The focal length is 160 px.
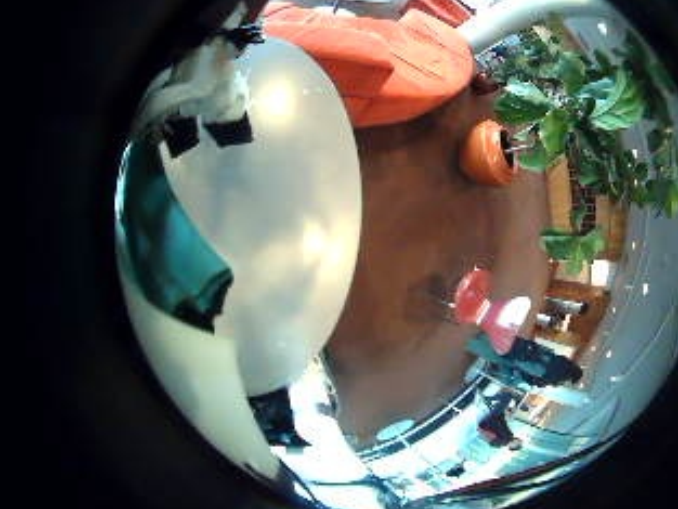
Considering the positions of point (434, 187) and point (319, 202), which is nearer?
point (319, 202)

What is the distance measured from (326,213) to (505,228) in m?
2.523

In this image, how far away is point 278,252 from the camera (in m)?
0.303

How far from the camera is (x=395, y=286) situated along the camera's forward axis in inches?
48.81

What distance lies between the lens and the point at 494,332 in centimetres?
72.8

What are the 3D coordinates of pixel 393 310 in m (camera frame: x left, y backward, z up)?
(-0.407, -1.273, -0.473)

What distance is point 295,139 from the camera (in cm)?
26.8

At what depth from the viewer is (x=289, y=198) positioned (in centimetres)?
28.9

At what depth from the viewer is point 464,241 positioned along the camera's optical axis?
4.244 feet

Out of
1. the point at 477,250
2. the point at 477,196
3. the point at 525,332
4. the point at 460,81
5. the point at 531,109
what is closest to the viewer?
the point at 531,109

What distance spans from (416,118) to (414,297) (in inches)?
63.52

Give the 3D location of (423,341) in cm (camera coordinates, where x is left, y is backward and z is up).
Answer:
(-75.0, -141.1, -91.1)

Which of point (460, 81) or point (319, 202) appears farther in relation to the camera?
point (460, 81)

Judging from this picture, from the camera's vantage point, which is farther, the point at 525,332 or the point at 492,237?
the point at 525,332

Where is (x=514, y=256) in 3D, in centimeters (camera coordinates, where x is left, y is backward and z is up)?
(-266.2, -156.0, -19.0)

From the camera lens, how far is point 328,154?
282mm

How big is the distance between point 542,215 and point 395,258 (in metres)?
4.297

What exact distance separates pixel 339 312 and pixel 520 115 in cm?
89.4

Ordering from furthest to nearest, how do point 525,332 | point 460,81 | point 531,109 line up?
point 525,332 > point 460,81 > point 531,109

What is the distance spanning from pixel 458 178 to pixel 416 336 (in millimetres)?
1626

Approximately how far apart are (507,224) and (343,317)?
7.990 ft

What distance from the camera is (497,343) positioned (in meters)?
0.689

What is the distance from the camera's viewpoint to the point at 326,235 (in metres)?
0.311
